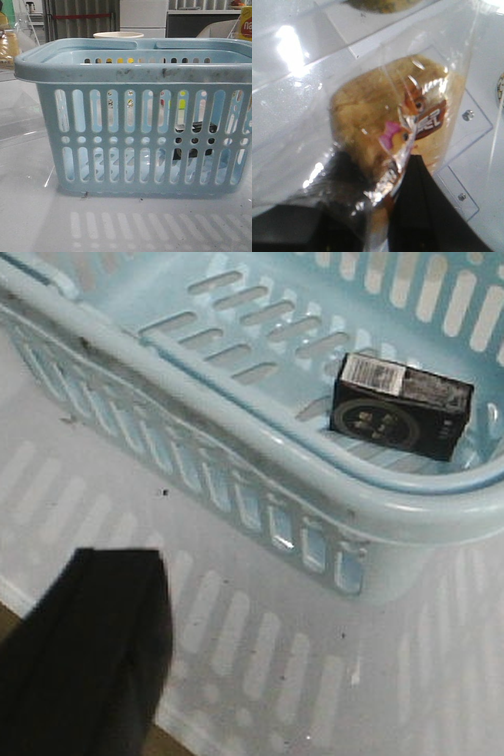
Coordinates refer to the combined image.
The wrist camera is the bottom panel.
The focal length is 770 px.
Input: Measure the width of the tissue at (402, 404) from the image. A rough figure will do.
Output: Roughly 7 centimeters.
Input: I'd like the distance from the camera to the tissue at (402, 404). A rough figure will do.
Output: Roughly 40 centimeters.
